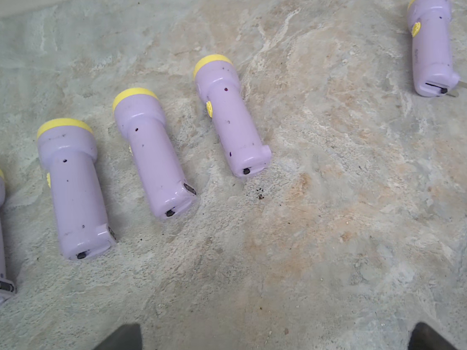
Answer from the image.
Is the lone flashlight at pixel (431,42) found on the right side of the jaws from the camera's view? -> Yes
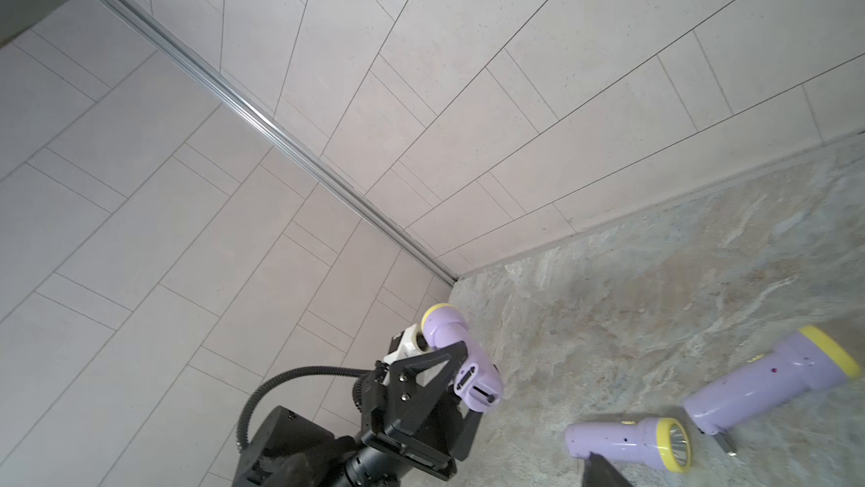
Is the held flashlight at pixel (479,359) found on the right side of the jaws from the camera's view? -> Yes
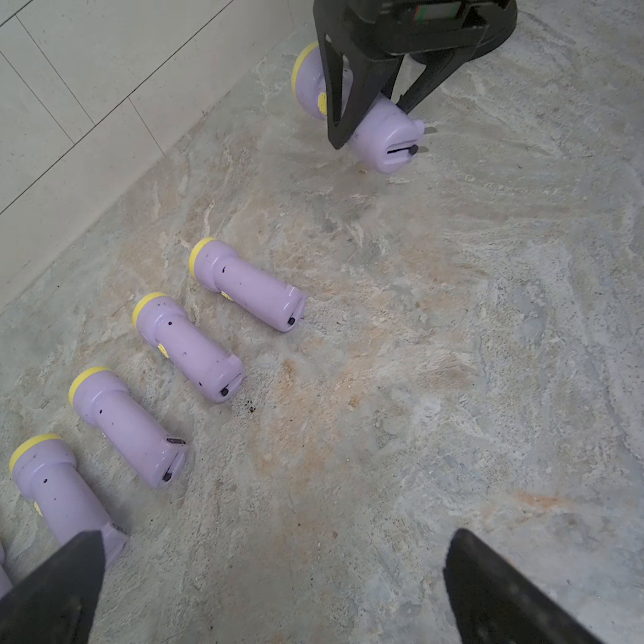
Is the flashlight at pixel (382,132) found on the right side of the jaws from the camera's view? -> Yes
